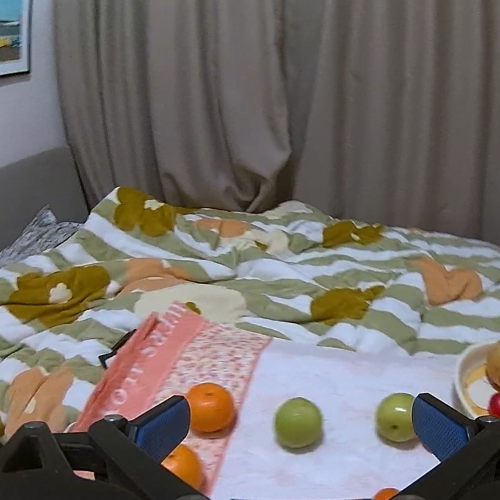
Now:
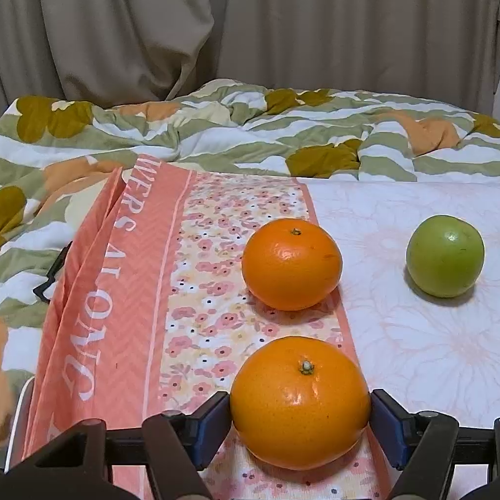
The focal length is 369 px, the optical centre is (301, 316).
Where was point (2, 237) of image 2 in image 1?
[85, 303]
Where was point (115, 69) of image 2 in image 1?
[206, 176]
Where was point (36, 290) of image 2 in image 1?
[100, 357]
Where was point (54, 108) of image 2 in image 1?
[146, 206]
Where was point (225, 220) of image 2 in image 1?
[200, 367]
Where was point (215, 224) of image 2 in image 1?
[194, 368]
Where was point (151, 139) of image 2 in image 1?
[217, 256]
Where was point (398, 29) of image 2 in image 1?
[458, 169]
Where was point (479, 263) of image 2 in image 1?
[310, 432]
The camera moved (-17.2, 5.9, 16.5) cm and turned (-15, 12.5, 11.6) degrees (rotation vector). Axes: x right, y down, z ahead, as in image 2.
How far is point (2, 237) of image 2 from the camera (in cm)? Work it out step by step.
Match in image 1: (85, 303)
Lens distortion: too large to triangulate
Depth by eye: about 58.3 cm
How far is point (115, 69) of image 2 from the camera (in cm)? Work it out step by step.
Match in image 1: (206, 176)
Lens distortion: too large to triangulate
Depth by eye: about 92.5 cm
